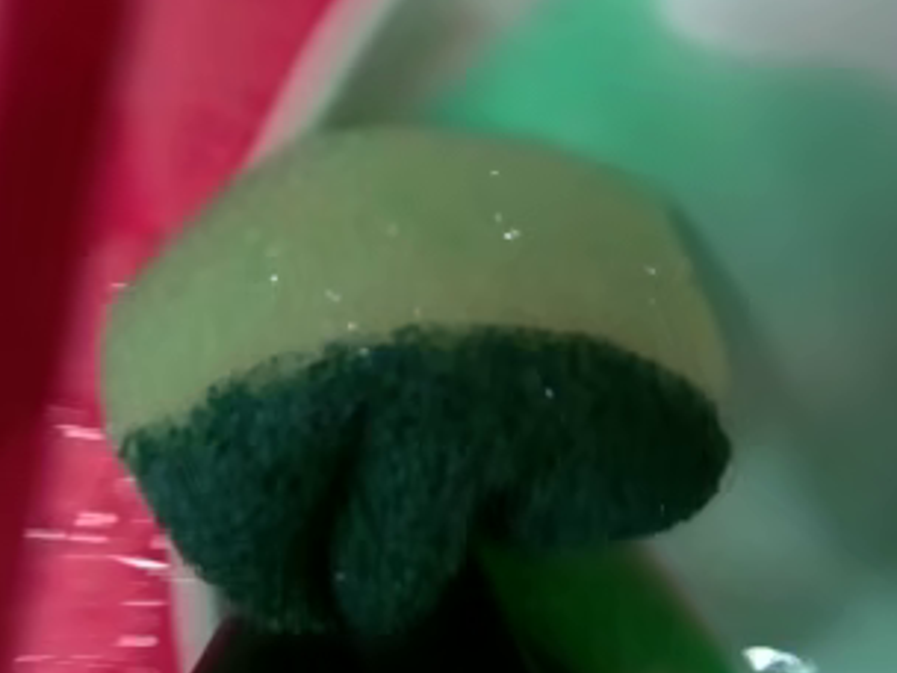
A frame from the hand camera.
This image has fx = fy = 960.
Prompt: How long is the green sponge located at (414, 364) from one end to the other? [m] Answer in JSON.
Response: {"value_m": 0.060}

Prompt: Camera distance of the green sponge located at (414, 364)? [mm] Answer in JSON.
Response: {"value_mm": 86}

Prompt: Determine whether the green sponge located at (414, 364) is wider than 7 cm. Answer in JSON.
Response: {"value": false}

